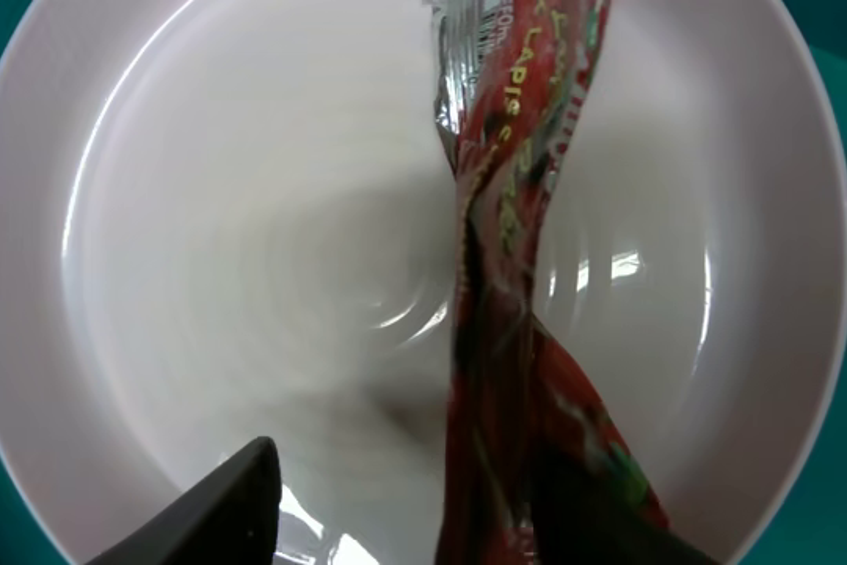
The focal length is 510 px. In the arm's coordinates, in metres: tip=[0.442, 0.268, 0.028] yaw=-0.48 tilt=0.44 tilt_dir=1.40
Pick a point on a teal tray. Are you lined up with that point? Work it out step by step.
Teal tray: at (841, 523)
Going straight down, the gripper lands at: (417, 432)
Error right in the picture ≈ 0.090 m
Error up in the picture ≈ -0.017 m
Picture right, in the arm's axes = (cos(yaw), sin(yaw)) = (cos(-0.48), sin(-0.48)) = (0.887, -0.462)
Picture up, in the arm's axes = (-sin(yaw), cos(yaw)) = (0.462, 0.887)
Move = error right × picture right + error up × picture up = 0.090 × (0.887, -0.462) + (-0.017) × (0.462, 0.887) = (0.072, -0.057) m
Target = tip + move = (0.442, 0.268) + (0.072, -0.057) = (0.514, 0.211) m
Length of the move = √(0.072² + (-0.057)²) = 0.092 m
Lined up (within 0.02 m)? 0.092 ≥ 0.02, so no
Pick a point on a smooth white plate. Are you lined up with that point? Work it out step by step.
Smooth white plate: at (207, 236)
Going straight down, the gripper lands at: (417, 432)
Error right in the picture ≈ -0.053 m
Error up in the picture ≈ 0.045 m
Picture right, in the arm's axes = (cos(yaw), sin(yaw)) = (cos(-0.48), sin(-0.48)) = (0.887, -0.462)
Picture up, in the arm's axes = (-sin(yaw), cos(yaw)) = (0.462, 0.887)
Move = error right × picture right + error up × picture up = -0.053 × (0.887, -0.462) + 0.045 × (0.462, 0.887) = (-0.026, 0.064) m
Target = tip + move = (0.442, 0.268) + (-0.026, 0.064) = (0.416, 0.332) m
Length of the move = √((-0.026)² + 0.064²) = 0.069 m
Lined up (within 0.02 m)? 0.069 ≥ 0.02, so no
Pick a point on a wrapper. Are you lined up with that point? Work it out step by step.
Wrapper: at (518, 46)
Going straight down, the gripper lands at: (417, 432)
Error right in the picture ≈ 0.021 m
Error up in the picture ≈ 0.076 m
Picture right, in the arm's axes = (cos(yaw), sin(yaw)) = (cos(-0.48), sin(-0.48)) = (0.887, -0.462)
Picture up, in the arm's axes = (-sin(yaw), cos(yaw)) = (0.462, 0.887)
Move = error right × picture right + error up × picture up = 0.021 × (0.887, -0.462) + 0.076 × (0.462, 0.887) = (0.054, 0.058) m
Target = tip + move = (0.442, 0.268) + (0.054, 0.058) = (0.496, 0.326) m
Length of the move = √(0.054² + 0.058²) = 0.079 m
Lined up (within 0.02 m)? 0.079 ≥ 0.02, so no
